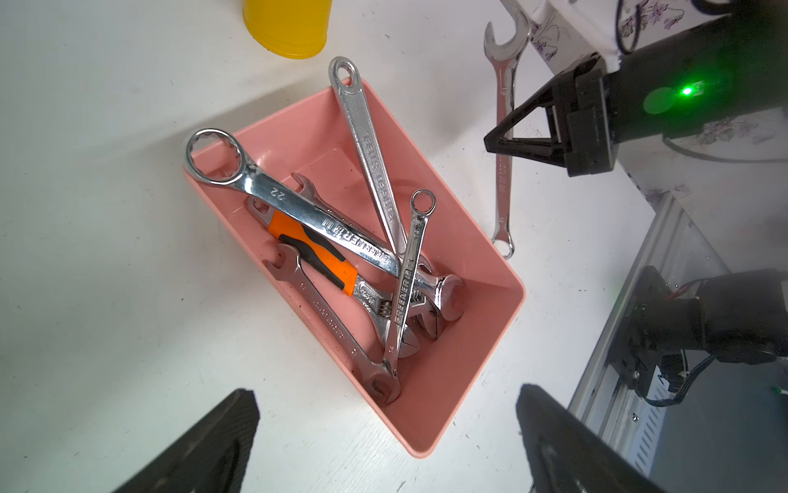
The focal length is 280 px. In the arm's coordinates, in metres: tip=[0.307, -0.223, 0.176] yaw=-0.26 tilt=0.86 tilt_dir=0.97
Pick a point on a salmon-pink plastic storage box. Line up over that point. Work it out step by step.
Salmon-pink plastic storage box: pixel (302, 141)
Where the gripper would land: (321, 365)
Error right in the image ≈ -0.038 m
Error up in the image ≈ 0.180 m
Image right, in the arm's axes = (cos(yaw), sin(yaw)) = (cos(-0.26), sin(-0.26)) = (0.966, -0.257)
Image up, in the arm's axes = (-sin(yaw), cos(yaw)) = (0.257, 0.966)
Move = error right × image right + error up × image up = -0.038 × (0.966, -0.257) + 0.180 × (0.257, 0.966) = (0.010, 0.184) m
New position = tip + move = (0.307, -0.223) + (0.010, 0.184) = (0.317, -0.039) m
Distance to move = √(0.010² + 0.184²) = 0.184 m
Lined up before the move (within 0.02 m)? 0.184 ≥ 0.02, so no
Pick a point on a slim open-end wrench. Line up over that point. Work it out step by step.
Slim open-end wrench: pixel (381, 384)
Where the gripper would land: (321, 365)
Error right in the image ≈ 0.053 m
Error up in the image ≈ -0.015 m
Image right, in the arm's axes = (cos(yaw), sin(yaw)) = (cos(-0.26), sin(-0.26)) = (0.966, -0.257)
Image up, in the arm's axes = (-sin(yaw), cos(yaw)) = (0.257, 0.966)
Move = error right × image right + error up × image up = 0.053 × (0.966, -0.257) + (-0.015) × (0.257, 0.966) = (0.047, -0.028) m
New position = tip + move = (0.307, -0.223) + (0.047, -0.028) = (0.354, -0.251) m
Distance to move = √(0.047² + (-0.028)²) = 0.055 m
Lined up before the move (within 0.02 m)? 0.055 ≥ 0.02, so no
